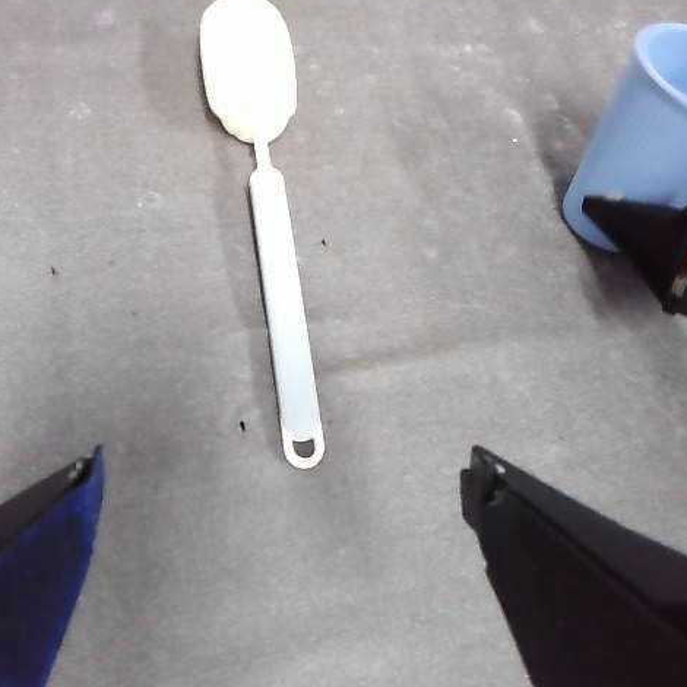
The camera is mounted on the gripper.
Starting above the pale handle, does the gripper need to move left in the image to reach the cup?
no

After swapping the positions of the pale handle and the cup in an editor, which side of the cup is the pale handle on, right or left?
right

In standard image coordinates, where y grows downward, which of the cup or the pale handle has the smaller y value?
the cup

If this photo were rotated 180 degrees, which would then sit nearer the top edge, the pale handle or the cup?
the pale handle

